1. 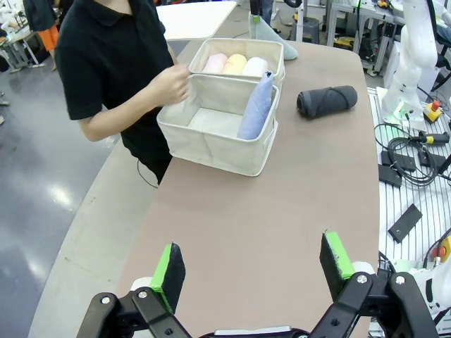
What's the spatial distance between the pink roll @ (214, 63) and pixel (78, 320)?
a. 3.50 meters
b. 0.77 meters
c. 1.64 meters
c. 1.64 meters
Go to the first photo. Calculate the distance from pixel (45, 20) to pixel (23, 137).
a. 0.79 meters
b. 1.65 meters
b. 1.65 meters
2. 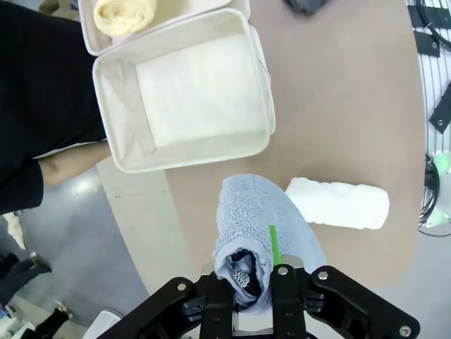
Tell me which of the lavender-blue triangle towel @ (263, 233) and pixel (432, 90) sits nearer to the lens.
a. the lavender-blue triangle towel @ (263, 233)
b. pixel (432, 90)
a. the lavender-blue triangle towel @ (263, 233)
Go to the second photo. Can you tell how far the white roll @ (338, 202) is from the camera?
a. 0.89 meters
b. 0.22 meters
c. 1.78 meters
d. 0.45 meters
d. 0.45 meters
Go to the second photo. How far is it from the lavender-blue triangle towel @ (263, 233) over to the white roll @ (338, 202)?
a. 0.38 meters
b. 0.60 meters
a. 0.38 meters
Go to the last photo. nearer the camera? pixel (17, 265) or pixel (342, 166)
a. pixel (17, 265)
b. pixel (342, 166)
b. pixel (342, 166)
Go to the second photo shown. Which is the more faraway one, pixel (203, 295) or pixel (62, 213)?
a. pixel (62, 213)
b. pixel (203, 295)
a. pixel (62, 213)
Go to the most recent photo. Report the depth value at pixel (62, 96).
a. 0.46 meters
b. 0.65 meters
a. 0.46 meters
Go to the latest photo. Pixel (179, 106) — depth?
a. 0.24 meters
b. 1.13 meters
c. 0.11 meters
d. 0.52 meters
d. 0.52 meters
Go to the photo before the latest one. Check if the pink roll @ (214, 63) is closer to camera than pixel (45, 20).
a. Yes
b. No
a. Yes
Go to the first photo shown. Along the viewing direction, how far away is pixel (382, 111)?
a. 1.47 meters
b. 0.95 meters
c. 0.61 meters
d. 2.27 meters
b. 0.95 meters
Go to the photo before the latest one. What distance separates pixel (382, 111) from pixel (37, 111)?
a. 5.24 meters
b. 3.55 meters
b. 3.55 meters
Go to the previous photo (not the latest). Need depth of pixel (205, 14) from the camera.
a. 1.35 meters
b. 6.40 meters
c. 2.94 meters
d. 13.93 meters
a. 1.35 meters
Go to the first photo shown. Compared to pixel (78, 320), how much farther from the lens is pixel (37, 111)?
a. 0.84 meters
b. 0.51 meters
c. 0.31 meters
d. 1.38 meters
d. 1.38 meters
